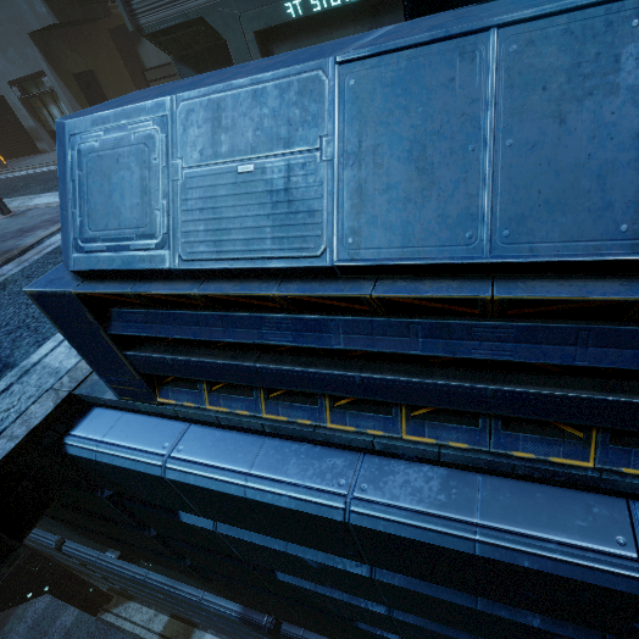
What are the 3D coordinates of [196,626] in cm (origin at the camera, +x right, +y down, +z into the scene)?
(-393, 994, 1294)

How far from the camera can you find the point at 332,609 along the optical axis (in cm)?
413

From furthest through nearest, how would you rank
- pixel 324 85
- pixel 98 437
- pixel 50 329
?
pixel 50 329 → pixel 98 437 → pixel 324 85

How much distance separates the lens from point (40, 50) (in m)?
15.8

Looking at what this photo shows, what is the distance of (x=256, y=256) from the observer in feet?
6.48

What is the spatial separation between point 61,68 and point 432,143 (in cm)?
2071

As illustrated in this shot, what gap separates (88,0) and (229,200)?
1951 centimetres

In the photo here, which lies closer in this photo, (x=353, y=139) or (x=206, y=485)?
(x=353, y=139)

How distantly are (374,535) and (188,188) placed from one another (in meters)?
2.30

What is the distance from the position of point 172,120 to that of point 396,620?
433 centimetres

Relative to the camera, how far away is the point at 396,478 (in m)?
2.43

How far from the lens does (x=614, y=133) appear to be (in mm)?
1306

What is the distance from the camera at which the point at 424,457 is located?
2.41 meters

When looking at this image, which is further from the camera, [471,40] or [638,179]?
[471,40]

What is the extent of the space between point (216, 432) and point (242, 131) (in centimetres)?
220

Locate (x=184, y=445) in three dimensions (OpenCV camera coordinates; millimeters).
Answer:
(-1037, 981, 3105)

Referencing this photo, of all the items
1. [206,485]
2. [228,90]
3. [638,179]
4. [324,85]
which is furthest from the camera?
[206,485]

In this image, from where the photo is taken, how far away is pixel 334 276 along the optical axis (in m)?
1.88

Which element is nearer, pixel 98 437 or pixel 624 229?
pixel 624 229

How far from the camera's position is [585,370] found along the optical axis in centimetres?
187

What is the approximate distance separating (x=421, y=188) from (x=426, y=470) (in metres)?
1.72

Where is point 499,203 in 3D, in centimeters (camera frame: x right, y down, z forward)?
(70, -45, 148)

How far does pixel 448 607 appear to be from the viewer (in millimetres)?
2819
